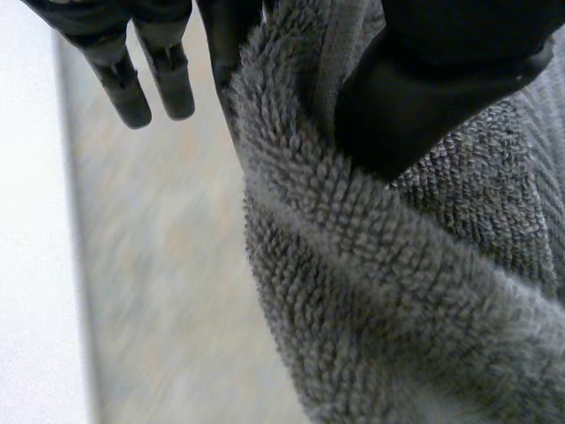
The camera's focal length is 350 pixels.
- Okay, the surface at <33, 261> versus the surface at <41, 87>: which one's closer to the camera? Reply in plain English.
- The surface at <33, 261> is in front.
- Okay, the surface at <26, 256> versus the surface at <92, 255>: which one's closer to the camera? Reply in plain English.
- The surface at <26, 256> is in front.
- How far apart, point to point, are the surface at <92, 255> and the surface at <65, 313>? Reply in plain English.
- About 105 mm.
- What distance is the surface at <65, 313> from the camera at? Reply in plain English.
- Close to 560 mm.
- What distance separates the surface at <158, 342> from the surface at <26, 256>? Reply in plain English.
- It's about 247 mm.
